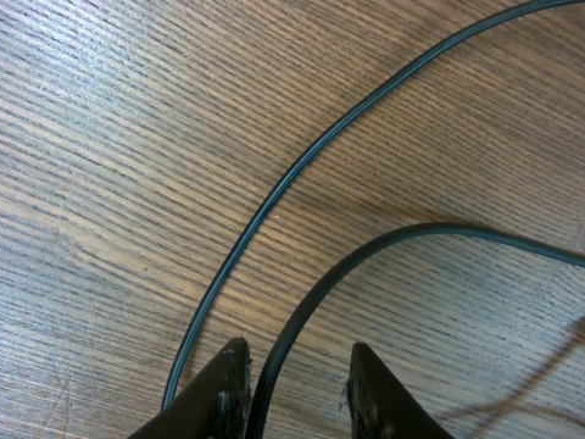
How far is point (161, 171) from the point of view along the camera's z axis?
0.405ft

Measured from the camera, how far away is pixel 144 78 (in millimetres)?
119

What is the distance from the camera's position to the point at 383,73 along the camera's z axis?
0.414 ft

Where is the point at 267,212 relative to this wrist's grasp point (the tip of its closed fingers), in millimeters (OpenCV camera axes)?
(-10, -36, 33)

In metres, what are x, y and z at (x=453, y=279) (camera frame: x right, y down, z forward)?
(0.058, 0.022, 0.140)

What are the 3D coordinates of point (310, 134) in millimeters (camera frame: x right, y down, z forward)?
(6, -27, 127)

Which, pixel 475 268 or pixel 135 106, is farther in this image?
pixel 475 268

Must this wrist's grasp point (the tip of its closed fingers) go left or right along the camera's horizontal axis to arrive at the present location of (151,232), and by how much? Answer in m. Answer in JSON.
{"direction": "left", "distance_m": 0.046}

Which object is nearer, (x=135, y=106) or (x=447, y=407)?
(x=135, y=106)

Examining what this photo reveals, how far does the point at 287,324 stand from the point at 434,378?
0.062 m

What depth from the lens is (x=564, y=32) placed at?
5.13 inches

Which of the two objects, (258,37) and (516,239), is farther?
(516,239)

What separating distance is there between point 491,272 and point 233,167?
0.326 feet

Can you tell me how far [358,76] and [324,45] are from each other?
0.014 meters

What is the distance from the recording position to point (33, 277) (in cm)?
12.5

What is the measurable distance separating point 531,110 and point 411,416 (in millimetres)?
119

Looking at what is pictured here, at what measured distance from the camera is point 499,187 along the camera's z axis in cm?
13.7

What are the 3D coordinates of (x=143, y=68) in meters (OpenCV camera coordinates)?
(-0.044, -0.045, 0.118)

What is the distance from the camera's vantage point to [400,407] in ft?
0.205

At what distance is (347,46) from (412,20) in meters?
0.023

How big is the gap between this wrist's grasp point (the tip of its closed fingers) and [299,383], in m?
0.051

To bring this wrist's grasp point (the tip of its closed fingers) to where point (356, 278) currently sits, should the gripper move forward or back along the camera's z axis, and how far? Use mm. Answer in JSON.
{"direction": "forward", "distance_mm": 41}

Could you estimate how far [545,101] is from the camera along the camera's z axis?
0.438 ft

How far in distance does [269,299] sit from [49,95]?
0.091m

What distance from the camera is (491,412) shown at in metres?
0.151
